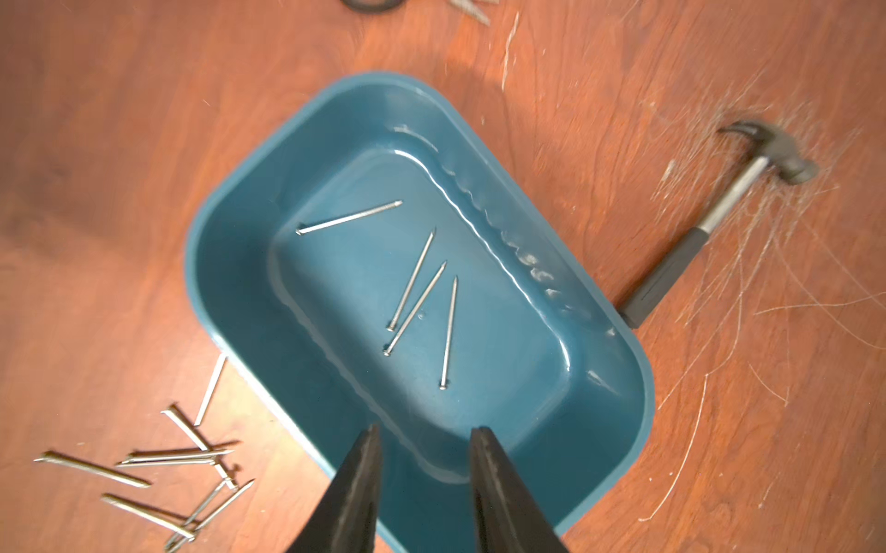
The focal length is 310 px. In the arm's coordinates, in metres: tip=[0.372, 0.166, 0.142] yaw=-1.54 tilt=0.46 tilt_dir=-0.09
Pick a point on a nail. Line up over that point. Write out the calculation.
Nail: pixel (392, 325)
Where the gripper would land: (423, 349)
Gap right in the image ~ -0.022 m
Gap up in the image ~ 0.016 m
Image right, in the arm's axes = (cos(yaw), sin(yaw)) = (cos(-1.54), sin(-1.54)) = (0.031, -1.000)
Image up, in the arm's axes = (-sin(yaw), cos(yaw)) = (1.000, 0.031)
Move = gap right * image right + gap up * image up = -0.022 * (0.031, -1.000) + 0.016 * (1.000, 0.031) = (0.015, 0.022) m
Target = tip + move = (0.372, 0.166) + (0.015, 0.022) = (0.387, 0.188) m
Distance to move = sqrt(0.015**2 + 0.022**2) = 0.027 m
Already lined up (within 0.02 m)? 0.027 >= 0.02, so no
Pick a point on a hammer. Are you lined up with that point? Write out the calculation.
Hammer: pixel (773, 150)
Where the gripper would land: (423, 349)
Gap right in the image ~ 0.245 m
Gap up in the image ~ 0.133 m
Image right, in the arm's axes = (cos(yaw), sin(yaw)) = (cos(-1.54), sin(-1.54)) = (0.031, -1.000)
Image up, in the arm's axes = (-sin(yaw), cos(yaw)) = (1.000, 0.031)
Move = gap right * image right + gap up * image up = 0.245 * (0.031, -1.000) + 0.133 * (1.000, 0.031) = (0.141, -0.241) m
Target = tip + move = (0.372, 0.166) + (0.141, -0.241) = (0.513, -0.075) m
Distance to move = sqrt(0.141**2 + (-0.241)**2) = 0.279 m
Lined up (within 0.02 m)? 0.279 >= 0.02, so no
